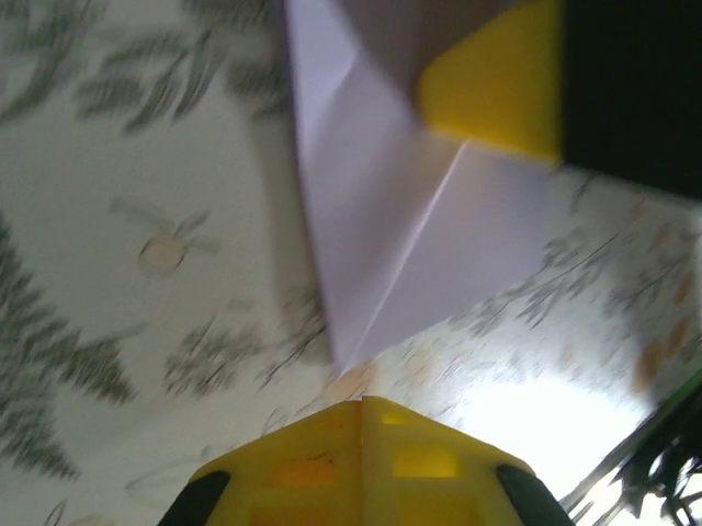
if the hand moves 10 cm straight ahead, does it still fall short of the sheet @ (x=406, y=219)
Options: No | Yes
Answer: No
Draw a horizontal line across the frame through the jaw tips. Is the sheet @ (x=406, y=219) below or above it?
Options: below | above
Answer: above
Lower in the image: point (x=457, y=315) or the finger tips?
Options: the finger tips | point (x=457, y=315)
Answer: the finger tips
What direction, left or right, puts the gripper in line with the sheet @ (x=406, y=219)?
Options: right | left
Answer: right
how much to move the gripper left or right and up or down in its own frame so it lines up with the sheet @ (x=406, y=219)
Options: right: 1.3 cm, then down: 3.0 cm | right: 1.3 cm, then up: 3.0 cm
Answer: right: 1.3 cm, then up: 3.0 cm
